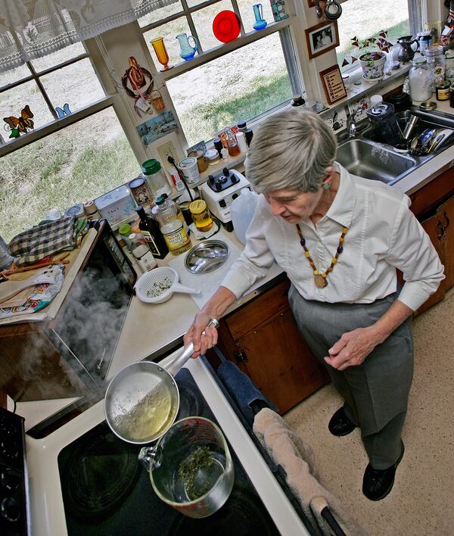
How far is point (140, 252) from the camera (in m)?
1.71
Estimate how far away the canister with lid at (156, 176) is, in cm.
191.9
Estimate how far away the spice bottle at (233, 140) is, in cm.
204.7
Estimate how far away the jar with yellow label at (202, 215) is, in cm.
184.3
